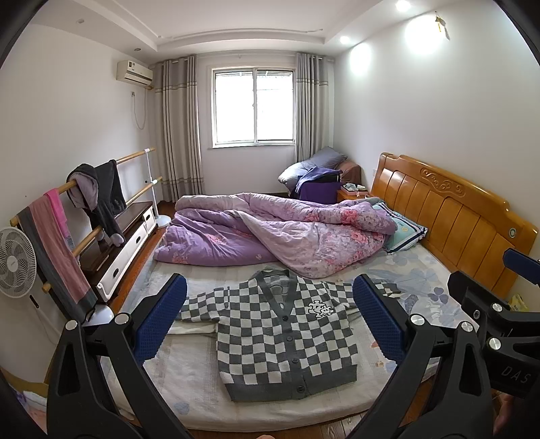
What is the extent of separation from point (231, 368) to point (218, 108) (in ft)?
11.44

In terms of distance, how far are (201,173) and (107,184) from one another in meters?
1.94

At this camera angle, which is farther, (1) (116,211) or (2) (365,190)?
(2) (365,190)

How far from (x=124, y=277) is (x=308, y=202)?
1.90 m

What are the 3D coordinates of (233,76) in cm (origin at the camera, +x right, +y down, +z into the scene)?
(-57.6, -236.2, 280.6)

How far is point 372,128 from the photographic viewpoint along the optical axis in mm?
2120

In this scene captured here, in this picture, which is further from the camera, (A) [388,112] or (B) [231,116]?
(B) [231,116]

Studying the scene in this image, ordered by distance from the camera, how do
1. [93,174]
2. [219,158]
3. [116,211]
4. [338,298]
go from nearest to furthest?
[338,298]
[93,174]
[116,211]
[219,158]

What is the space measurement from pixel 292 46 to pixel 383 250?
10.025 feet

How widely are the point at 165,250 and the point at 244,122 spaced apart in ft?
8.93

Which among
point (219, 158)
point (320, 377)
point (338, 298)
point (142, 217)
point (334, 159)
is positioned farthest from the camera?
point (219, 158)

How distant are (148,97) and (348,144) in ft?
10.84

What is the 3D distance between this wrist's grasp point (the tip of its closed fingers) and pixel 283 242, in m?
1.10

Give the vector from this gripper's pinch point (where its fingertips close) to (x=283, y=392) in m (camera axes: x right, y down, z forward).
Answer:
(0.052, 0.561, 0.396)

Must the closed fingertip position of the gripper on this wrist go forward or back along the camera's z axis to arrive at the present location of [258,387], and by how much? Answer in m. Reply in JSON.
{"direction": "forward", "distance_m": 0.410}

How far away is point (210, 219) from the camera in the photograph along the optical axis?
150.6 centimetres

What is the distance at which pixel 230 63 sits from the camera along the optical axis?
261.1cm

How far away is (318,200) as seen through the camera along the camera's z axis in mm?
2523

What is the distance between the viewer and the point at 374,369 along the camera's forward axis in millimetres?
574

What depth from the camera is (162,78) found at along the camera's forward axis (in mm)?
2449

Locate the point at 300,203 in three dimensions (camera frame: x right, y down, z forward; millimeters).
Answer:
(248, -127, 1616)

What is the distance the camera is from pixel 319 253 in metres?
1.17

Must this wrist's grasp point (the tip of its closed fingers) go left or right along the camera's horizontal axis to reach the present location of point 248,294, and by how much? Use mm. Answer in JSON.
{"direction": "left", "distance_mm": 98}

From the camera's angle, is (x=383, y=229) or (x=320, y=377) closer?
(x=320, y=377)

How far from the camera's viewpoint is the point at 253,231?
51.80 inches

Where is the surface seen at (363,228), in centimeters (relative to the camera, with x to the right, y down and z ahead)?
(61.4, 6.1, 123.9)

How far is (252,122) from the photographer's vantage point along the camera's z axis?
3220mm
